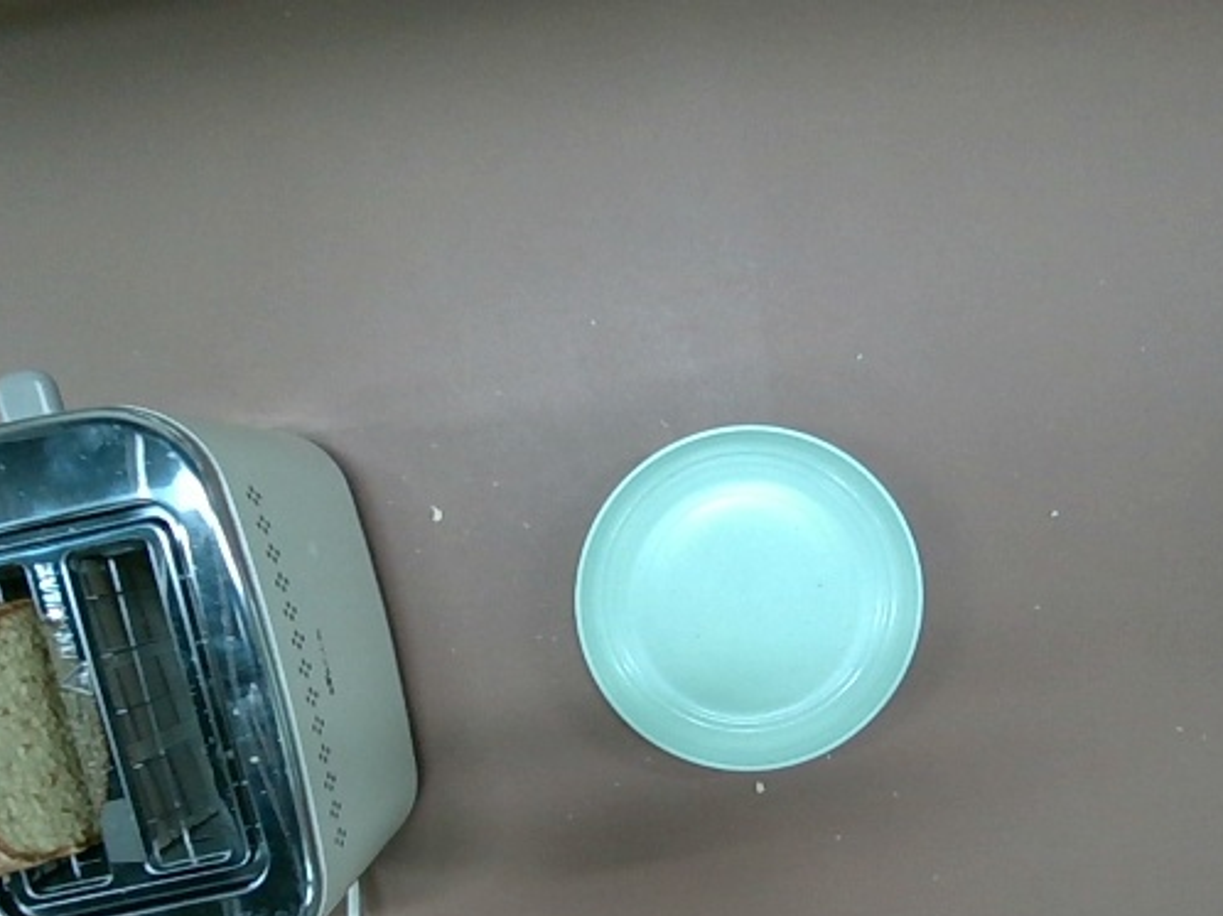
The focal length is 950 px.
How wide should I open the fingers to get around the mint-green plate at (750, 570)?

19.7 centimeters

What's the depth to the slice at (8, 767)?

36.8 centimeters or so.

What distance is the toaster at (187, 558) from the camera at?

Close to 38.1 centimeters.

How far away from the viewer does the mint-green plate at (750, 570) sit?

Approximately 55.8 centimeters.

